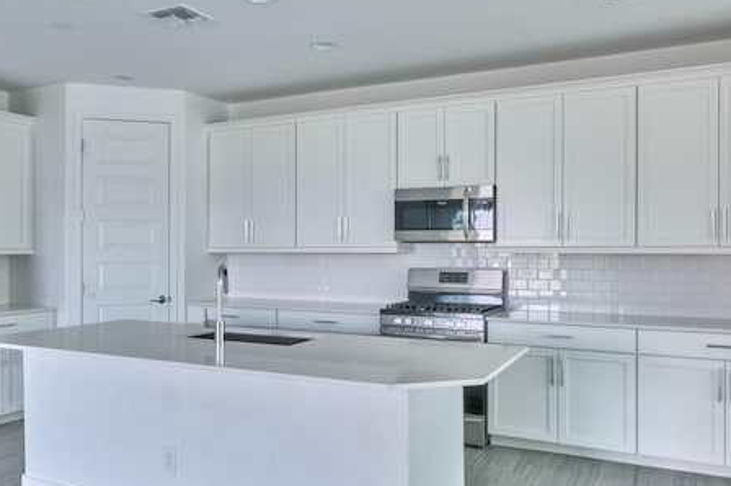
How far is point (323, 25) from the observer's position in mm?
3898

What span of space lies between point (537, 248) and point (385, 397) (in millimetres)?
2296

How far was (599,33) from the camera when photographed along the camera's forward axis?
4.13m

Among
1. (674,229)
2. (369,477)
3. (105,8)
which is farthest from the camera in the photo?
(674,229)

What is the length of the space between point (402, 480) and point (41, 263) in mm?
3931

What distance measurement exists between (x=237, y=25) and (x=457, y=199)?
1.92 metres

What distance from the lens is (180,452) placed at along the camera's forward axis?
3053mm

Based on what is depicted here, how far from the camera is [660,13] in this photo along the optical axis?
12.5 feet

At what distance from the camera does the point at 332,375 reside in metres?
2.46

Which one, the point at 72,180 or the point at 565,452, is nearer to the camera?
the point at 565,452

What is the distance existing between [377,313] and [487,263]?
0.92 meters

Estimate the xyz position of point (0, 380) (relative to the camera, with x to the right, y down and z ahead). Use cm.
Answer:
(-273, 103, 476)

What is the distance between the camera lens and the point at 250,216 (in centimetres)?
553

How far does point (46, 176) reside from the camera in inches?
205

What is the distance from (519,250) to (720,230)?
1.24 meters

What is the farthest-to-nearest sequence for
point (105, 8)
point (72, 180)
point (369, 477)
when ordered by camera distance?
point (72, 180), point (105, 8), point (369, 477)

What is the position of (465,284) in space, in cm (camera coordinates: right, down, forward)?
(75, 31, 495)

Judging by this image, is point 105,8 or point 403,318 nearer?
point 105,8

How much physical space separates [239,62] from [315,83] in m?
0.85

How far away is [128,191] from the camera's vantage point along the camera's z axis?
5304 millimetres

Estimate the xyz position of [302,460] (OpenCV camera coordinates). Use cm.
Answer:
(-27, 92, 275)

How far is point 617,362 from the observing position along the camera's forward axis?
4048mm

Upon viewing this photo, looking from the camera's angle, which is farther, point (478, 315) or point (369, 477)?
point (478, 315)
